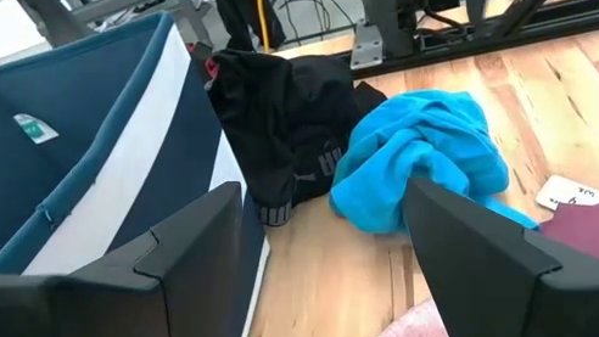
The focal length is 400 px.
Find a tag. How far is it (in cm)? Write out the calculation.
Location: (40, 132)
Edges: (22, 114), (47, 140)
Span in pixels = √((47 - 22)² + (140 - 114)²) = 36 px
Physical span ≈ 3.3 cm
Distance = focal length · physical span / span in pixels = 400 · 3.3 / 36 = 36.7 cm
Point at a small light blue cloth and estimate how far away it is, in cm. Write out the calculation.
Location: (419, 136)
Edges: (338, 164), (501, 158)
Span in pixels = √((501 - 338)² + (164 - 158)²) = 163 px
Physical span ≈ 14.7 cm
Distance = focal length · physical span / span in pixels = 400 · 14.7 / 163 = 36.1 cm
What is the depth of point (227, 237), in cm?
8.4
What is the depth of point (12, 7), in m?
3.57
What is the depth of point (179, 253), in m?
0.06
